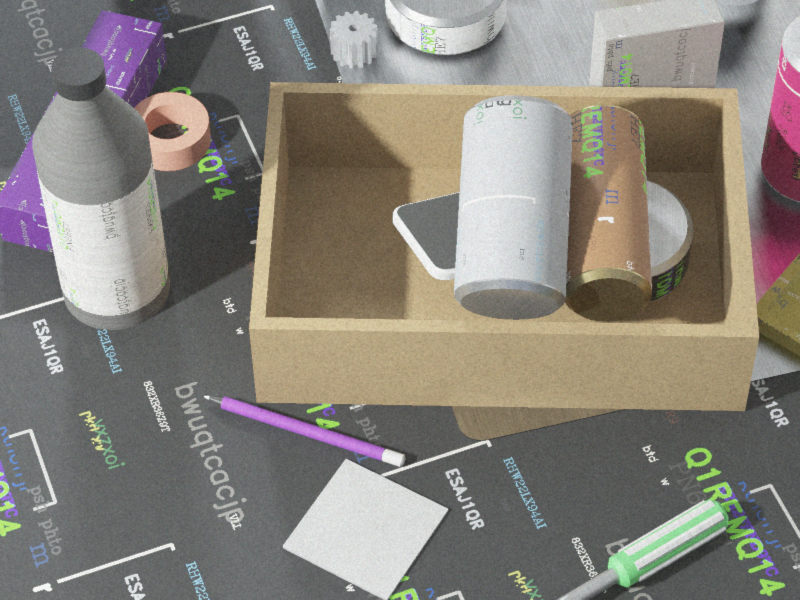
In camera coordinates, the pen at pixel (309, 430) has a depth of 136 centimeters.
The depth gap between the tile at pixel (366, 529) and the farther gear at pixel (353, 39) is 22 centimeters.
Seen from the camera, the box at pixel (657, 45) lies at a depth of 147 centimeters.
The spot at pixel (294, 474) and the tile at pixel (366, 529) are 6 centimeters apart.
Between the spot at pixel (360, 587) and the gear at pixel (353, 39), the distance is 42 centimeters.
The depth of the spot at pixel (131, 112) is 132 centimeters.
From the look of it, the spot at pixel (376, 242) is 145 centimeters from the camera.
